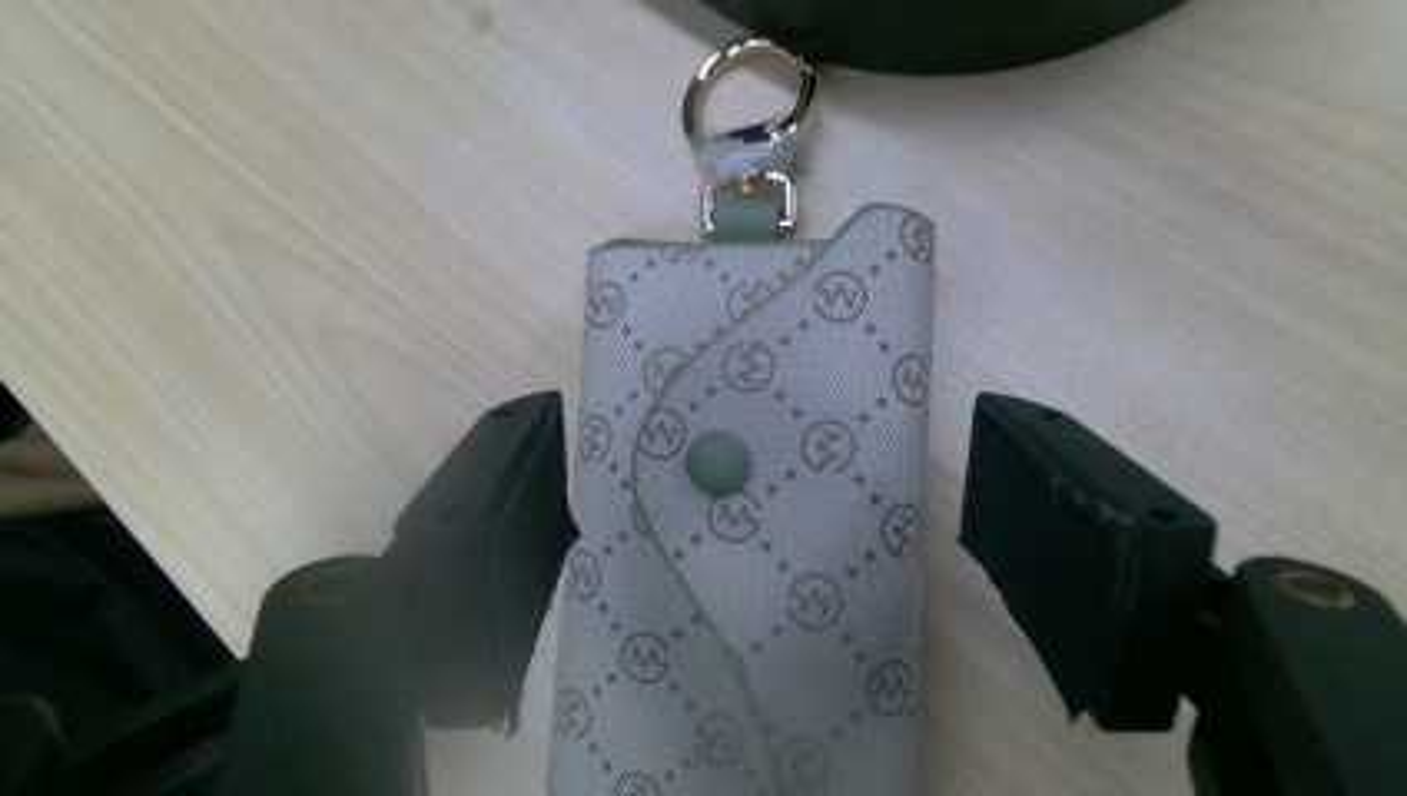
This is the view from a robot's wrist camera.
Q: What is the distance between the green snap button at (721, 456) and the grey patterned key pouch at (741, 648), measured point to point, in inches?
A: 1.2 inches.
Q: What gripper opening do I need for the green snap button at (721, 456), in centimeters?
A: 1.1 centimeters.
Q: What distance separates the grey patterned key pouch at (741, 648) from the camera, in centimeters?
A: 11.2 centimeters.
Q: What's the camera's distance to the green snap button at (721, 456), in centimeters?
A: 11.4 centimeters.
